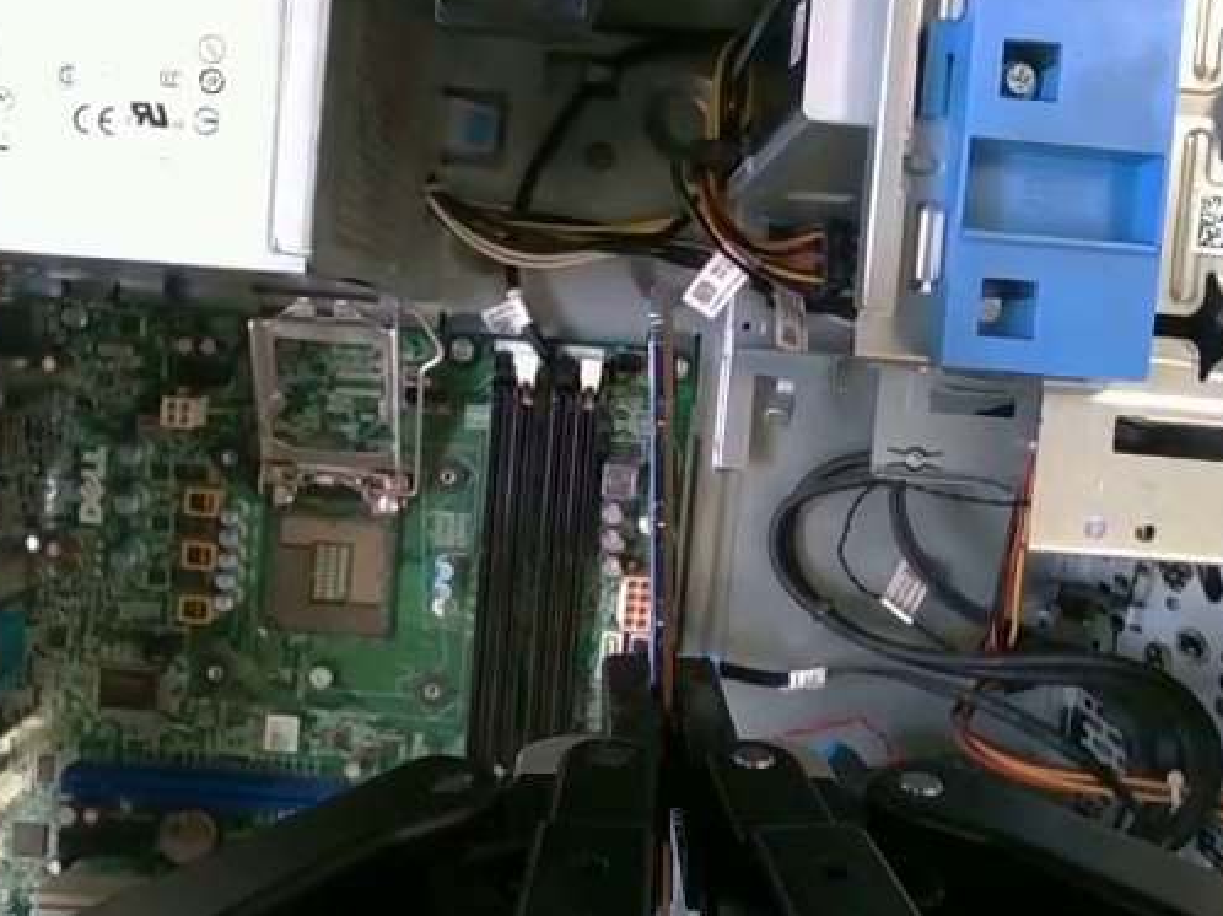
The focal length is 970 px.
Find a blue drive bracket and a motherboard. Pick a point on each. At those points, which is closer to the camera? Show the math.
Blue drive bracket: pixel (1047, 92), depth: about 17.8 cm
Motherboard: pixel (251, 499), depth: about 33.1 cm
Depths: 17.8 < 33.1
Answer: blue drive bracket
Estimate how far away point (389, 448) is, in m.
0.328
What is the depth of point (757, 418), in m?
0.345
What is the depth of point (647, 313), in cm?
33.5
